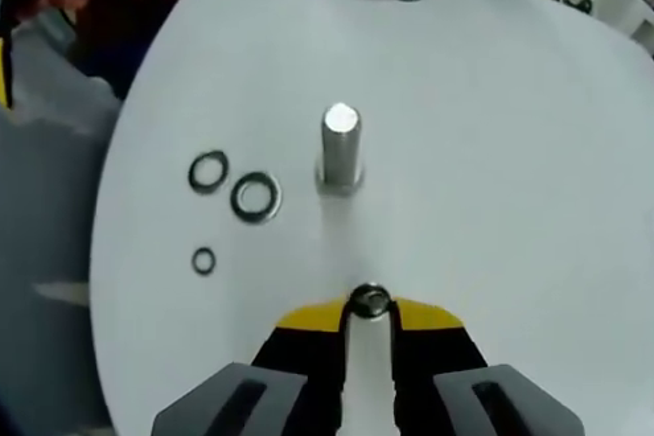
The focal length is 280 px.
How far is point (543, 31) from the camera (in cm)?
31.9
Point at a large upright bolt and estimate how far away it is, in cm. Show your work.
Position in the image: (341, 145)
Edges: (323, 147), (360, 147)
Size in the image = 360 − 323 = 37 px
Real size ≈ 1.9 cm
Distance = focal length × real size / size in the image = 280 × 1.9 / 37 = 14.4 cm
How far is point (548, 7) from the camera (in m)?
0.373
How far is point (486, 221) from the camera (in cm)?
18.6
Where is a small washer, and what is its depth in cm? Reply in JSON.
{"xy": [370, 303], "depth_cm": 12.6}
